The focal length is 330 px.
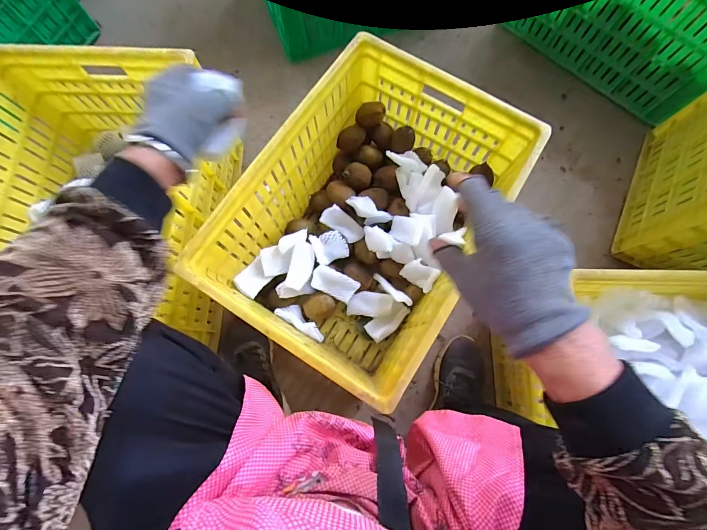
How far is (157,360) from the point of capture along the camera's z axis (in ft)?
0.928

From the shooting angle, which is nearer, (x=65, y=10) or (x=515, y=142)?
(x=515, y=142)

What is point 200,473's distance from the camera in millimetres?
296

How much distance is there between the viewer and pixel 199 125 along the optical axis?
30.7 centimetres

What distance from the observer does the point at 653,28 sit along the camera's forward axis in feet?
2.120

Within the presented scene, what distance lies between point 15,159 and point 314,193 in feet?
1.744

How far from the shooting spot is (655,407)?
203mm

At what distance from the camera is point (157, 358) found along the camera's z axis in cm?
28.4

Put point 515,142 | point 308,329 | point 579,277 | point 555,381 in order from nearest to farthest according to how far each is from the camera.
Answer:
point 555,381, point 579,277, point 515,142, point 308,329

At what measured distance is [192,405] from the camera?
0.992ft

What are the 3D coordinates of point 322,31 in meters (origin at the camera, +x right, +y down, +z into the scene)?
(-0.074, -0.551, 0.775)

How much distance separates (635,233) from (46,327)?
2.992ft

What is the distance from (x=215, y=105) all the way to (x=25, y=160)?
0.548 m

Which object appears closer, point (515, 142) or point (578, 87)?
point (515, 142)

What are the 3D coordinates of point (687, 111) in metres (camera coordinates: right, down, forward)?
(0.682, -0.314, 0.669)

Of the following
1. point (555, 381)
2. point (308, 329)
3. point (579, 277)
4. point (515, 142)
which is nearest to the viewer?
point (555, 381)

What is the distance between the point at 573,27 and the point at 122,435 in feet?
3.513

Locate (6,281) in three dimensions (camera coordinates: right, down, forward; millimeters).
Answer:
(-221, 10, 209)

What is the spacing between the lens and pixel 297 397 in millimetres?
647

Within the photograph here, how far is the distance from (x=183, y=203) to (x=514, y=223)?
50.0 centimetres

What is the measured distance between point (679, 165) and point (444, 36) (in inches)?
23.40

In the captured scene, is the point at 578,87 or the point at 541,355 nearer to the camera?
the point at 541,355

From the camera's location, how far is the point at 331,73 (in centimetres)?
52.1
